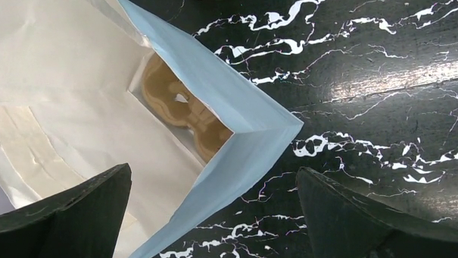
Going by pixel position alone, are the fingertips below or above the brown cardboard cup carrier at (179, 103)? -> below
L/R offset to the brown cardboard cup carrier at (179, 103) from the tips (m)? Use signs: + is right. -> -0.054
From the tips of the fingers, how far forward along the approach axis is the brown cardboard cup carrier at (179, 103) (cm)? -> 22.7
